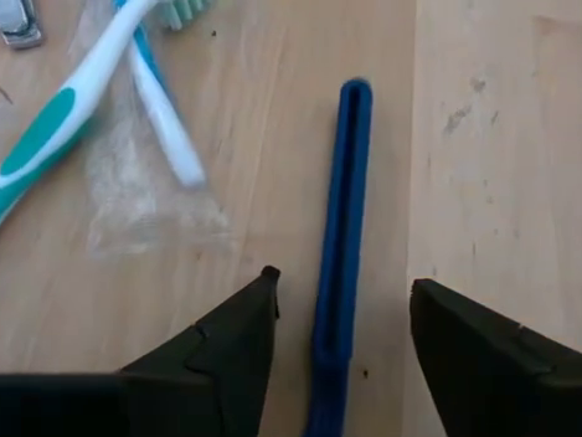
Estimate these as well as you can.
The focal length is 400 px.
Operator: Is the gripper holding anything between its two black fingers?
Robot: No, the gripper's fingers are open and aren't holding anything.
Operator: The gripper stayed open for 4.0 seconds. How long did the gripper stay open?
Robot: It stayed open for 4.0 seconds.
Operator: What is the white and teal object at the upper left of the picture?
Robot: A toothbrush
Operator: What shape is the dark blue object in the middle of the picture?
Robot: It is long and narrow with a rounded end.
Operator: depth from camera for the dark blue razor at (345, 210)
No need to be exact. Answer in a sentence.
Robot: From the lens, the dark blue razor at (345, 210) is about 97 mm away.
